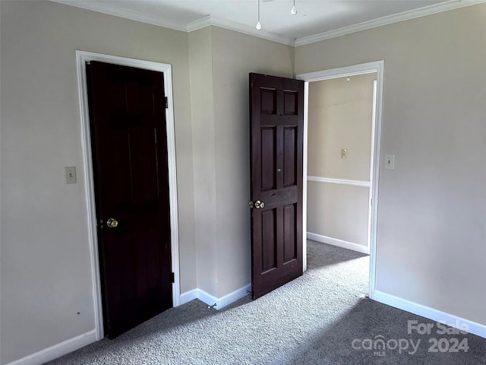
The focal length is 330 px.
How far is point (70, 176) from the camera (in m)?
2.25
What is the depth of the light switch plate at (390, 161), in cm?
279.1
